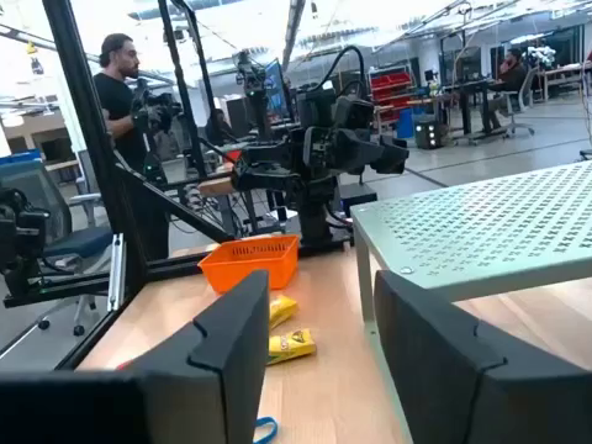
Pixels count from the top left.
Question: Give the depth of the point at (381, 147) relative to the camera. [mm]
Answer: 577 mm, roughly.

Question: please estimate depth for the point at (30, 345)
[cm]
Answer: It's roughly 247.2 cm from the lens.

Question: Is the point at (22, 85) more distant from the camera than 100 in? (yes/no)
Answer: yes

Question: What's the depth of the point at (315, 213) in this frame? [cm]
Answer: Maybe 75.8 cm.

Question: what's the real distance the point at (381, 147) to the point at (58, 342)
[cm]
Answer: It's about 261.3 cm.

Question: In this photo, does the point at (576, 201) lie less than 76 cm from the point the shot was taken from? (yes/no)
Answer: yes

